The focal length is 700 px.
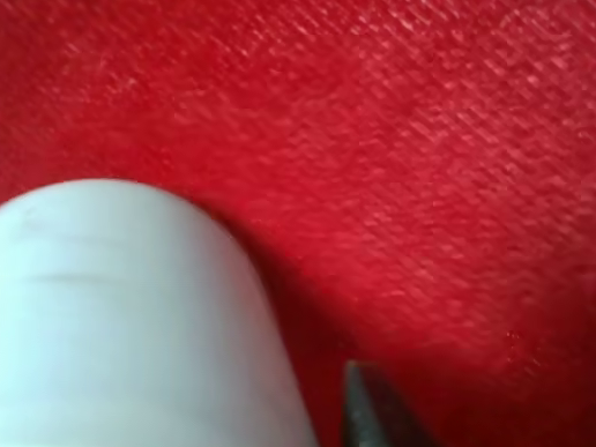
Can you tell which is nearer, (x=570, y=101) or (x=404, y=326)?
(x=570, y=101)

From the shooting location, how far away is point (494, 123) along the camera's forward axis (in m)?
0.147

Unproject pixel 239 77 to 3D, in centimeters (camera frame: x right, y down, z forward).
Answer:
(-1.2, -3.1, 15.0)

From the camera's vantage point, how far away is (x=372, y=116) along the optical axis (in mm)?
149

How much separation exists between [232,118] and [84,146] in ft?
0.115

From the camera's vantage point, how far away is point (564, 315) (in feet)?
0.522

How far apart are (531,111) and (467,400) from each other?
2.75 inches

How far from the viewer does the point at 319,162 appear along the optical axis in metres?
0.154

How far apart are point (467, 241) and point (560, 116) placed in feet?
0.106

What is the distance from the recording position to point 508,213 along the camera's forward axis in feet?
0.502

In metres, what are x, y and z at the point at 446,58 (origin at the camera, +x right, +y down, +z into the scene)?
(0.030, -0.033, 0.144)

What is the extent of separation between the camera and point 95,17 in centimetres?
15.0

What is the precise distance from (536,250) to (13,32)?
0.123 metres

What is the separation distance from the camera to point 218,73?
15.1 centimetres

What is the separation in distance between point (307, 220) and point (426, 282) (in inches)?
1.21

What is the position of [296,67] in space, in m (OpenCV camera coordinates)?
(0.000, -0.033, 0.148)

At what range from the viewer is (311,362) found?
17.1 centimetres

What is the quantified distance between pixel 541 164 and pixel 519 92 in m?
0.016

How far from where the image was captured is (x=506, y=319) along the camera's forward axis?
0.161 m
